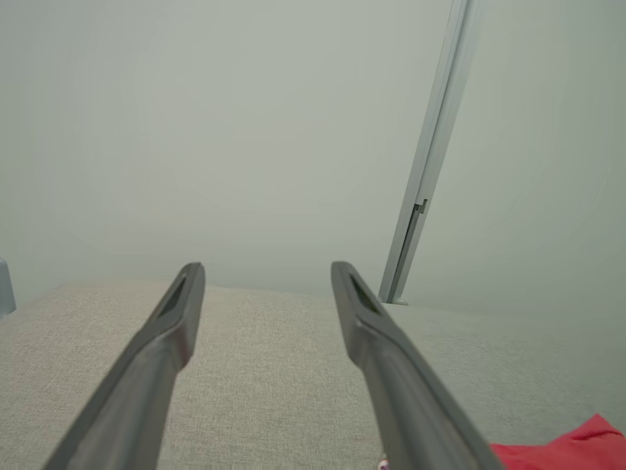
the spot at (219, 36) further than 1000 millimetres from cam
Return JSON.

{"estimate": false}

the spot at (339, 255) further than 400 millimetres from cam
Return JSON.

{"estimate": true}

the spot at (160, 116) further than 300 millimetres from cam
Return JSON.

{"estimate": true}

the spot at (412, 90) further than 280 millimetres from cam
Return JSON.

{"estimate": true}

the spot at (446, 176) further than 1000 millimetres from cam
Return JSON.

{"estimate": false}

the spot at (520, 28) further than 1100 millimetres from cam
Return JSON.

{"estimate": false}

